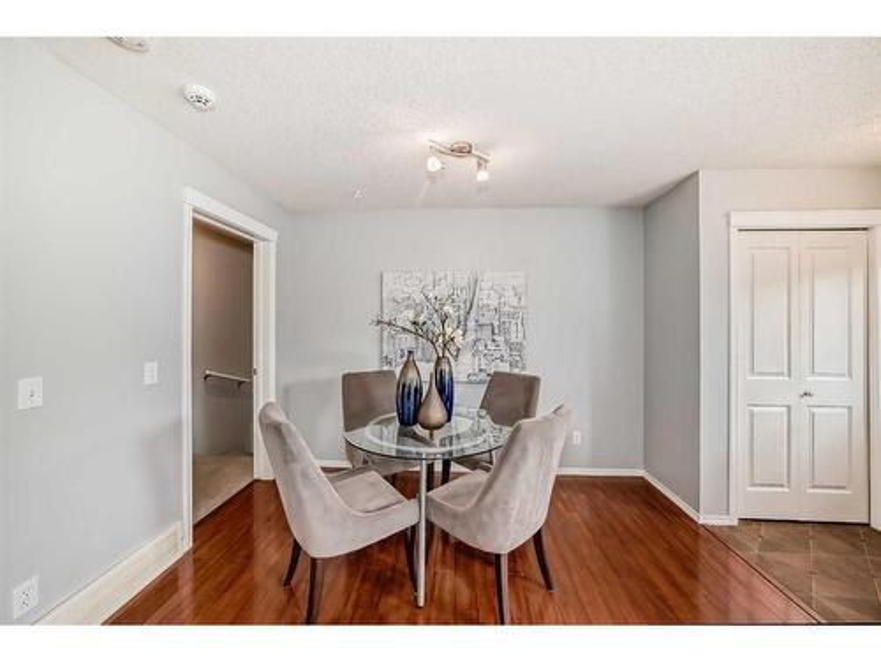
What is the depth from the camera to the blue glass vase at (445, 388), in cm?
230.1
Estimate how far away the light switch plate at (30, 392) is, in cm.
140.5
